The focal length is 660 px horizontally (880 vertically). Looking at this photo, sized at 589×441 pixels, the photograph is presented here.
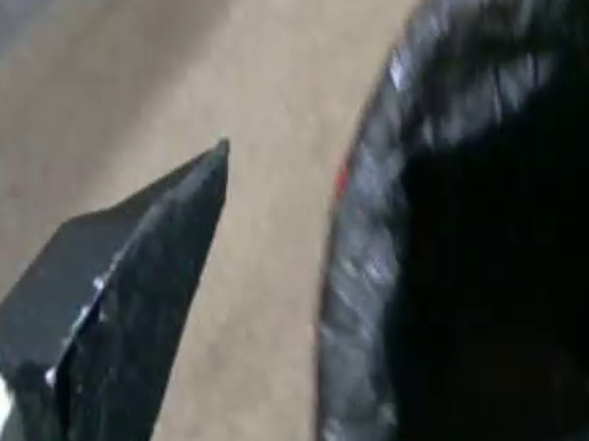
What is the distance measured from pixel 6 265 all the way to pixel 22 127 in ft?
0.305

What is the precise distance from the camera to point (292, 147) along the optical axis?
20.88 inches

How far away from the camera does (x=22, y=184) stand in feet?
1.745

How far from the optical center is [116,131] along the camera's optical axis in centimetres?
54.9

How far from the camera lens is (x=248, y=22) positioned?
0.590m

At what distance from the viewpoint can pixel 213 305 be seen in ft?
1.573

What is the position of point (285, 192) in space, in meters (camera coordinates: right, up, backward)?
(-0.004, 0.016, -0.513)

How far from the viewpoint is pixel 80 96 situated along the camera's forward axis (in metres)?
0.566

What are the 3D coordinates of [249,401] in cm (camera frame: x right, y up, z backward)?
(-2.6, -8.9, -44.8)

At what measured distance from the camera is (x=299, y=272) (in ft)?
1.584

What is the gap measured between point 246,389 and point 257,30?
0.246m

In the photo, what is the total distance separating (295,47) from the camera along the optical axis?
1.882 feet

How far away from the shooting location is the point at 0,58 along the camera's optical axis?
584mm

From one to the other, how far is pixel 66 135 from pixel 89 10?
10.3 cm

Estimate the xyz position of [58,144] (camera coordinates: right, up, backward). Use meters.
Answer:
(-0.176, 0.044, -0.547)
